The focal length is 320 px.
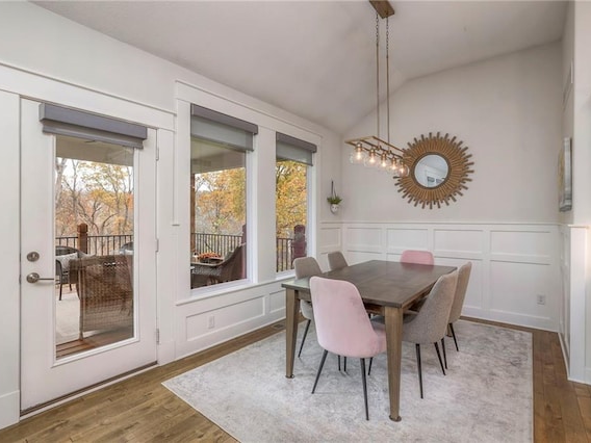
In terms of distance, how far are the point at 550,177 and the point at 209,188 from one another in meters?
3.86

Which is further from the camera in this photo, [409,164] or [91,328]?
[409,164]

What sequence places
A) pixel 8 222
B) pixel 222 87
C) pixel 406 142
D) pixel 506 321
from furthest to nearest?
pixel 406 142
pixel 506 321
pixel 222 87
pixel 8 222

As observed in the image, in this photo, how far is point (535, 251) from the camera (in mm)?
3784

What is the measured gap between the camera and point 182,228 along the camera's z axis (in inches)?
118

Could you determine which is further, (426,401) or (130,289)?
(130,289)

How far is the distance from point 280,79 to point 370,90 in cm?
160

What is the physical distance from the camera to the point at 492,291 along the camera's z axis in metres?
4.04

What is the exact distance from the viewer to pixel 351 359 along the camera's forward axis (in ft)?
9.71

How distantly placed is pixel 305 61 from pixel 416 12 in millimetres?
1176

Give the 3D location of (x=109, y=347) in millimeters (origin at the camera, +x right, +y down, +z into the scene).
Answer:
(-1464, 995, 2518)

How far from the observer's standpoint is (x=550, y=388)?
7.94 feet

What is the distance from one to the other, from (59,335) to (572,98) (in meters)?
4.39

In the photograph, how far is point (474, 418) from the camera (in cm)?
205

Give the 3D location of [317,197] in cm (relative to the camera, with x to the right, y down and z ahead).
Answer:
(33, -37, 479)

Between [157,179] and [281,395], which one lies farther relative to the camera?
[157,179]

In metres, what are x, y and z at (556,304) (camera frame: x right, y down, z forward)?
(2.95, 0.94, 3.64)

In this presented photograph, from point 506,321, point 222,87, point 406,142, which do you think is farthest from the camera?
point 406,142

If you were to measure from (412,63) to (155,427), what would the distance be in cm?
461

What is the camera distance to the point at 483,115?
409 cm

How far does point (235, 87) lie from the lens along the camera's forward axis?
11.2 ft

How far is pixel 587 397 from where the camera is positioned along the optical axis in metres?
2.30

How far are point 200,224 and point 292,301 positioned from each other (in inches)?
52.3
